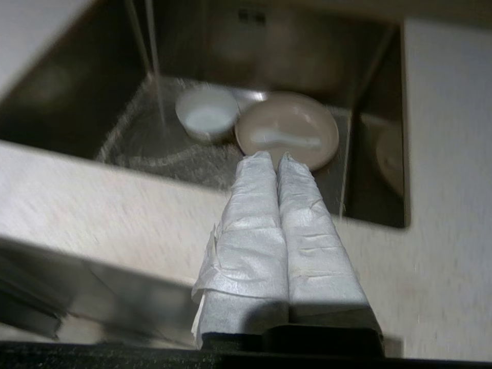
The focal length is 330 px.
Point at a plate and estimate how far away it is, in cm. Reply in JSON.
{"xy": [288, 132], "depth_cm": 61.8}
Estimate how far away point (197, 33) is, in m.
0.620
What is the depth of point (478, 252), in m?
0.291
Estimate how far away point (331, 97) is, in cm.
65.4
